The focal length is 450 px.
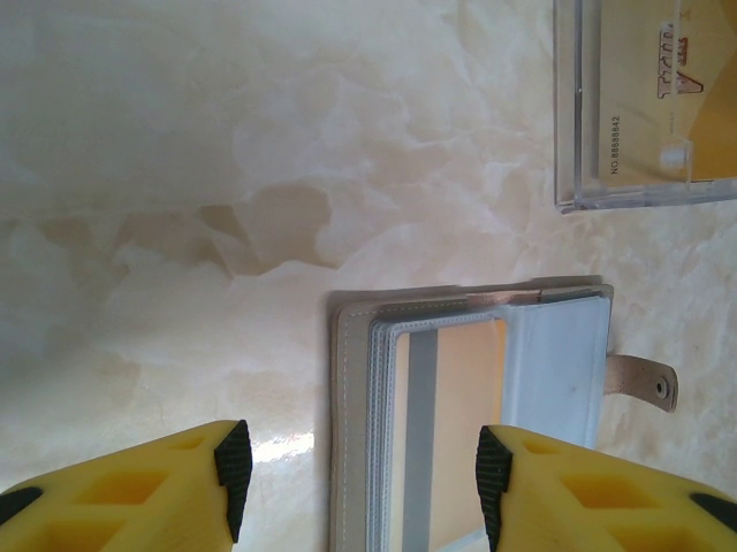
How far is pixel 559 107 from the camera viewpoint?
0.198 m

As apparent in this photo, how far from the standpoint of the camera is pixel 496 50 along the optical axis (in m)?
0.174

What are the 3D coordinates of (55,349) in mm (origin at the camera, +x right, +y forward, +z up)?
(-74, 108, -17)

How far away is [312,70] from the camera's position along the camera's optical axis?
13.5 centimetres

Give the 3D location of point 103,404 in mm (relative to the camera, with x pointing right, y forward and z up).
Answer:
(-66, 115, -32)

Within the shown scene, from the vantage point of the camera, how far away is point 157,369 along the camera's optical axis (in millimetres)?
121

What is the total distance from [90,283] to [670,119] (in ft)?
0.747

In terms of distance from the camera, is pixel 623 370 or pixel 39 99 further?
pixel 623 370

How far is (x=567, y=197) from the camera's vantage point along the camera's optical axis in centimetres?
20.7

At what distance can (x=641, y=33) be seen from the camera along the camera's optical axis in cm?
19.4

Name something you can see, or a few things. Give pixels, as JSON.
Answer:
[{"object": "clear box", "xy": [567, 127]}]

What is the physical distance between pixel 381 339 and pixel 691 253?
24.2cm

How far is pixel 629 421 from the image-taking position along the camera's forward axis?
0.263 meters

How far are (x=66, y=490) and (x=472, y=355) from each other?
0.137 m

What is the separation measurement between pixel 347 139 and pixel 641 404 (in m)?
0.245

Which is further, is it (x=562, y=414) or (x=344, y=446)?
(x=562, y=414)

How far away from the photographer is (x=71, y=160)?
4.16 inches

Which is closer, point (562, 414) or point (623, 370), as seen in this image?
point (562, 414)
